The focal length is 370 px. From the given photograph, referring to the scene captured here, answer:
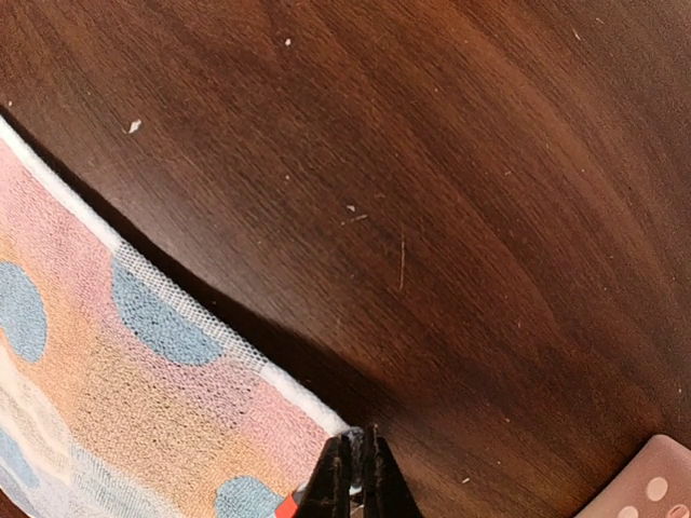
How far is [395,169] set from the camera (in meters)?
0.09

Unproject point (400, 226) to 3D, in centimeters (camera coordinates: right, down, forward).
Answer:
(1.3, -0.8, 9.4)

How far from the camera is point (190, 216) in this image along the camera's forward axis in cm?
9.8

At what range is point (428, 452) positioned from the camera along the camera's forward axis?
0.346 feet

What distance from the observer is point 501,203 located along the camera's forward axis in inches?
3.56

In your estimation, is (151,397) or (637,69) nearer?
(637,69)

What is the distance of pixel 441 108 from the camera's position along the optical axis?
88 millimetres

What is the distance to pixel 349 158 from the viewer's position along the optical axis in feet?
0.30

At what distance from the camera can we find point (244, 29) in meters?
0.09

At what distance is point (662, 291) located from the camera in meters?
0.09

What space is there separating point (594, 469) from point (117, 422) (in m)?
0.18

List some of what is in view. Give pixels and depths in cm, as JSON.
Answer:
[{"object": "towel", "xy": [130, 367], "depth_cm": 10.6}]

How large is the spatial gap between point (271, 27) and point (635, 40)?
11.2cm

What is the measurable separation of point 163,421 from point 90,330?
0.04 meters

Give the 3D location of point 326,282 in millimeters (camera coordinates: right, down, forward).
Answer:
(-6, 7, 98)

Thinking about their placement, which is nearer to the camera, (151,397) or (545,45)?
(545,45)

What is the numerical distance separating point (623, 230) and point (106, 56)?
17.4 cm
